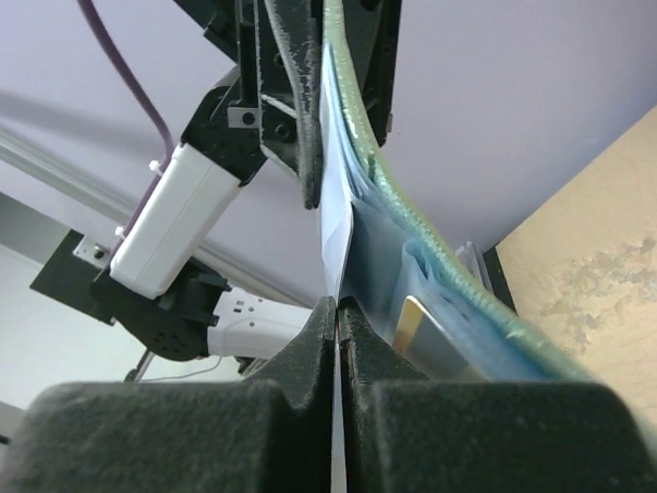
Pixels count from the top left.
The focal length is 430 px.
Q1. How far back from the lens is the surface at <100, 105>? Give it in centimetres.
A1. The surface at <100, 105> sits about 64.5cm away.

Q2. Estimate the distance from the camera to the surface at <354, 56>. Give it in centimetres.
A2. About 15.6cm from the camera.

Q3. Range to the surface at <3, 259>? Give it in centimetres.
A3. Somewhere near 274.1cm.

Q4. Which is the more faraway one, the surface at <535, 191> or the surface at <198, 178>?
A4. Probably the surface at <535, 191>.

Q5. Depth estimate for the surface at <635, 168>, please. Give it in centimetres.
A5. 49.6cm, roughly.

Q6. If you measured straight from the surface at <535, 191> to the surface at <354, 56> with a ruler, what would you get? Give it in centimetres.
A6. About 57.7cm.

